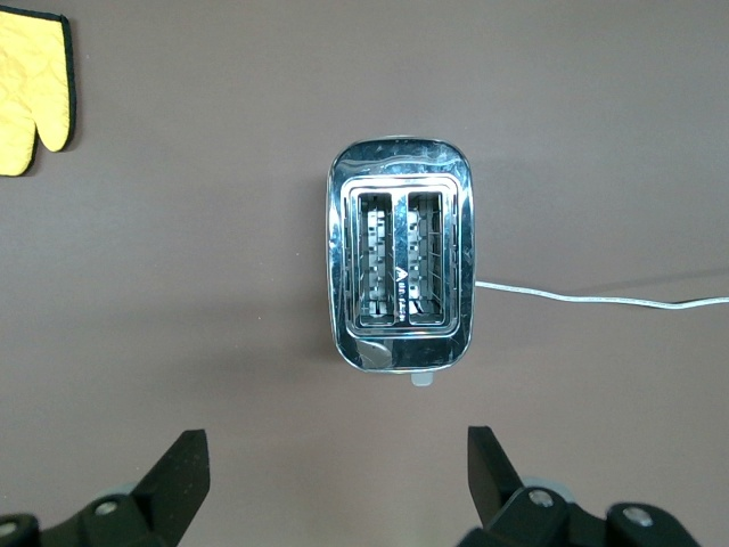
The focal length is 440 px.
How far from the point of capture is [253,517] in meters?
0.688

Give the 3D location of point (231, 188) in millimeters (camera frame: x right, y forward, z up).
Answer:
(-195, 634, 125)

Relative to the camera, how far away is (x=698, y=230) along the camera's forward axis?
63.5 centimetres

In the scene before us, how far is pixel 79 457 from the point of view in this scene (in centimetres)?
67.8

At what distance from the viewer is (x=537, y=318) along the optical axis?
2.136 feet

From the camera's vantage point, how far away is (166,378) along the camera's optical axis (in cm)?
66.4

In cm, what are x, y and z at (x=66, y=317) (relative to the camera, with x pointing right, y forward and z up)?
(-45.1, 65.4, -6.3)

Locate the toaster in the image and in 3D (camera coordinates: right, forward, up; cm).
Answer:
[401,272], at (3.6, 46.9, 0.3)

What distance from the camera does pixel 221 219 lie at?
0.639 metres

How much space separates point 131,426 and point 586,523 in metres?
0.726

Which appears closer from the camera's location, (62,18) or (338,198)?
(338,198)

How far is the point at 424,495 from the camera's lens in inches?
26.86

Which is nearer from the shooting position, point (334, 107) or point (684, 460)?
point (334, 107)

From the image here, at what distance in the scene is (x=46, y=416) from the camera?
670 mm

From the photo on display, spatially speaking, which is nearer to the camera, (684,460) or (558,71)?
(558,71)

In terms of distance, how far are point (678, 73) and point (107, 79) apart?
805 mm

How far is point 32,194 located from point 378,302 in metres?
0.539

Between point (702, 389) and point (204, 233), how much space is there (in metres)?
0.779
